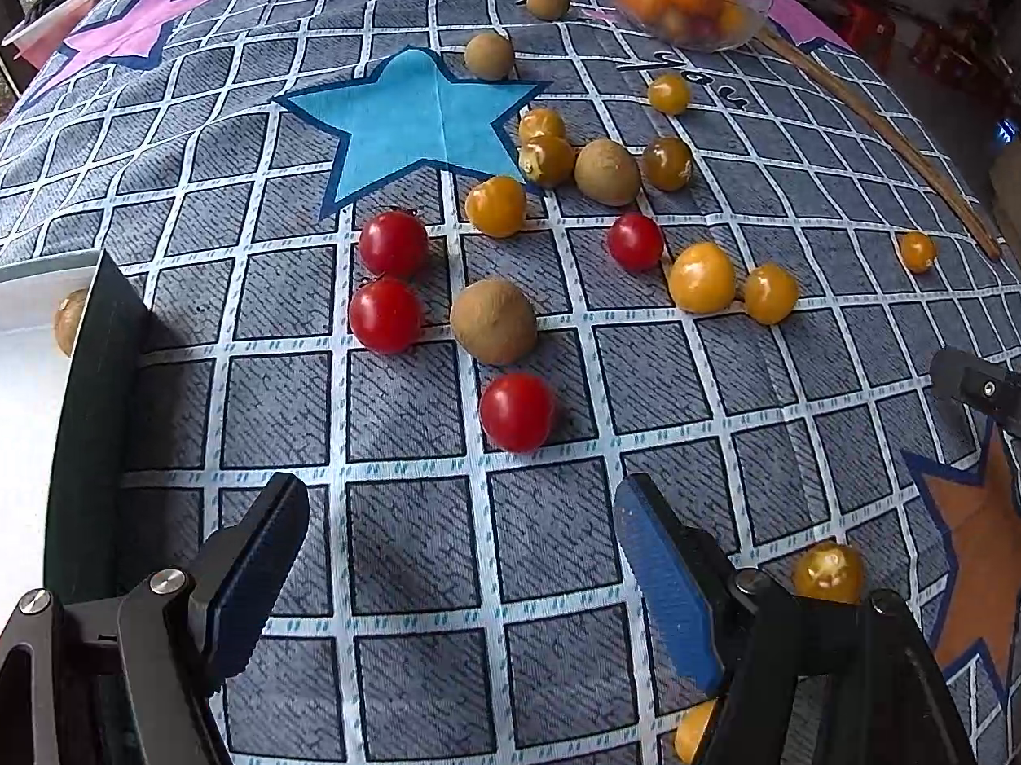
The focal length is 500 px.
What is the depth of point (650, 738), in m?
0.099
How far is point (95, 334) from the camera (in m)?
0.125
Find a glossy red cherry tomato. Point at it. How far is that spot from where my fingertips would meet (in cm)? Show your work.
Where the fingertips would meet: pixel (459, 477), depth ≈ 13.1 cm
Glossy red cherry tomato: pixel (517, 411), depth ≈ 12.9 cm
Forward = object depth - fingertip depth = 12.9 - 13.1 = -0.2 cm
Right of the fingertips ≈ 1.5 cm
Down from the fingertips ≈ -1.8 cm
Total distance = sqrt(forward^2 + right^2 + down^2) = sqrt((-0.2)^2 + 1.5^2 + (-1.8)^2) = 2.4 cm
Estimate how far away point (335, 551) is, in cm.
12.4
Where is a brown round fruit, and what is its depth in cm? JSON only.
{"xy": [69, 320], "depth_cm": 13.0}
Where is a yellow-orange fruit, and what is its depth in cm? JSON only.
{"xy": [693, 731], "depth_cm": 9.0}
